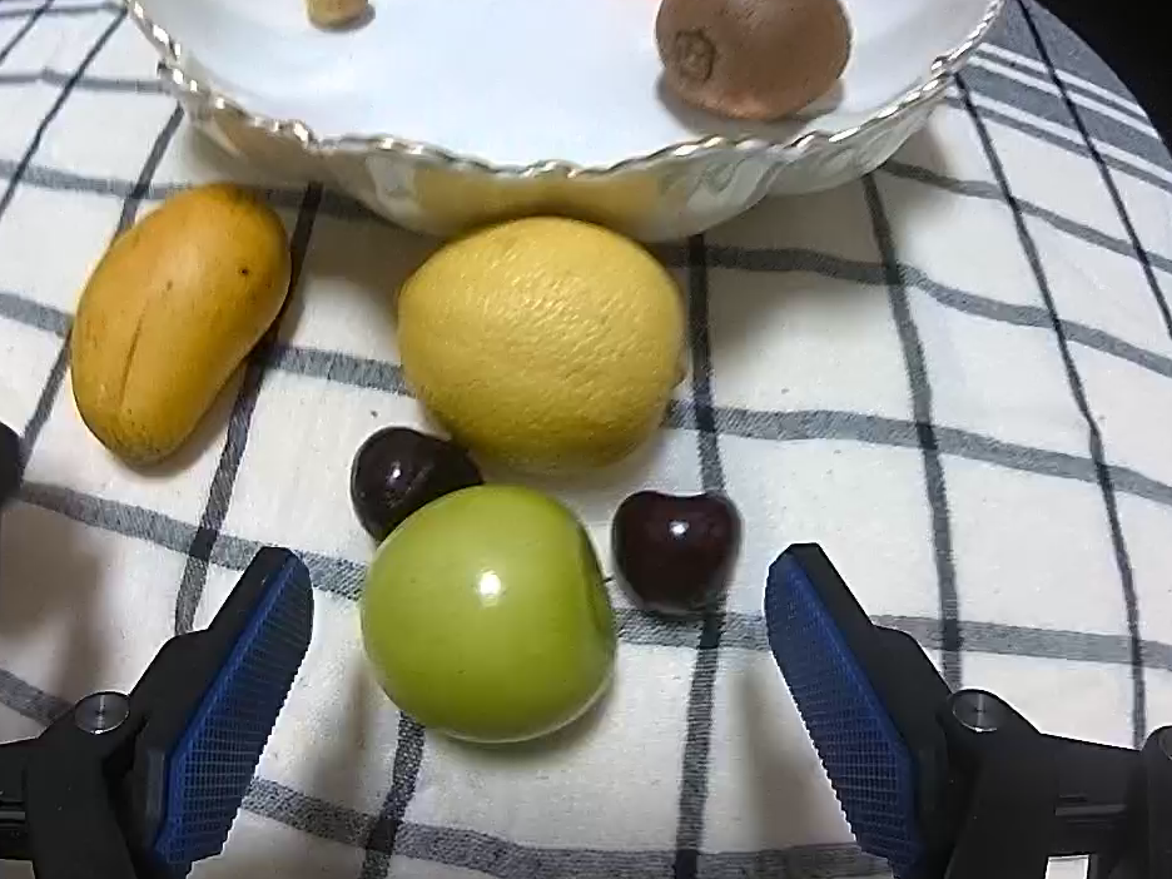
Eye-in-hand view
[request] If I put my fingers on the left side of the brown kiwi, from the camera's view, are they between the brown kiwi and the lemon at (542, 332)?
[reply] yes
[request] If the arm must stay on the far side of the brown kiwi from the lemon, which side of the brown kiwi should it be on, right or left?
[reply] right
[request] If this photo were flipped upside down, would the brown kiwi appear below the lemon?
[reply] yes
